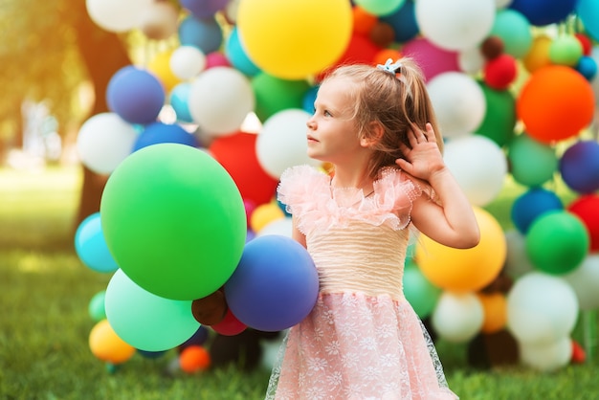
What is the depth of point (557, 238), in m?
3.47
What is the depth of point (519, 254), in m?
3.68
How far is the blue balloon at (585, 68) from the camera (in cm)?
354.9
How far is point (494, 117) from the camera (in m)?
3.62
